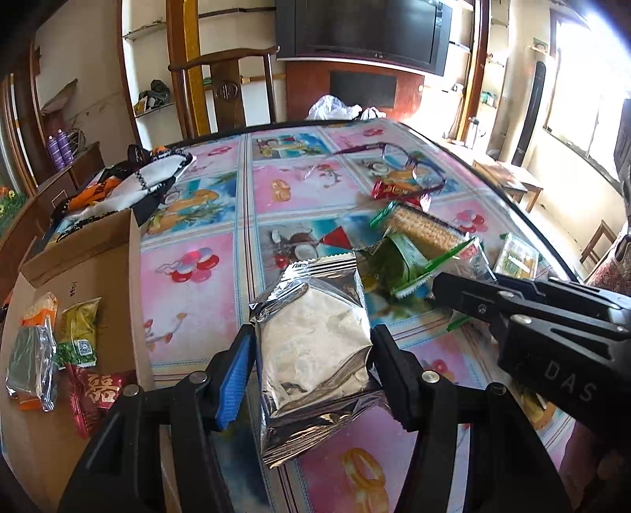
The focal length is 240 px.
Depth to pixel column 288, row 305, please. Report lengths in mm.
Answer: Somewhere near 114 millimeters.
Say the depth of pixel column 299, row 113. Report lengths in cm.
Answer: It's 131.1 centimeters away.
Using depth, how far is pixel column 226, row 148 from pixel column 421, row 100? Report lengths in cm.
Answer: They're about 185.2 centimeters apart.
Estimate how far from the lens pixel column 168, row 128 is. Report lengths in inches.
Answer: Depth: 42.1 inches.
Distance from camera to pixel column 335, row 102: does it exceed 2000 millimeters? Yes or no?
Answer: No
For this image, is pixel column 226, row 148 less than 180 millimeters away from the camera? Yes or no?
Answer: No
